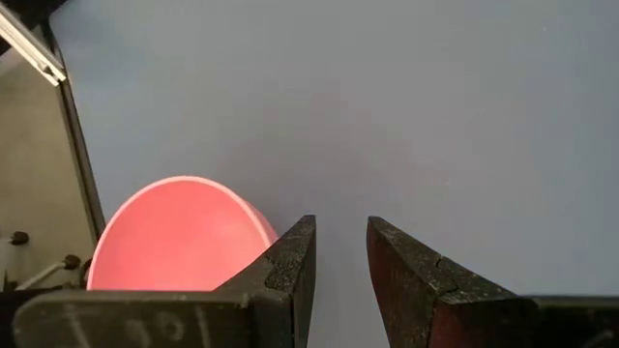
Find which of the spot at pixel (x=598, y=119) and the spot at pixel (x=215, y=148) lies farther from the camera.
The spot at pixel (x=215, y=148)

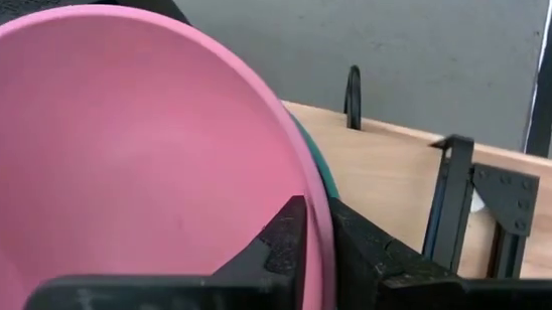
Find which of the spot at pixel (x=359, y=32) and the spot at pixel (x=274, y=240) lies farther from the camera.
The spot at pixel (x=359, y=32)

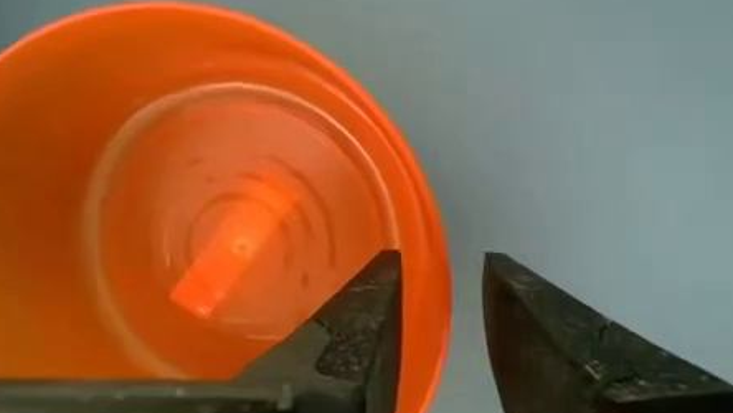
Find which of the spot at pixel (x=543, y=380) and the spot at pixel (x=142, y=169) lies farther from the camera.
The spot at pixel (x=142, y=169)

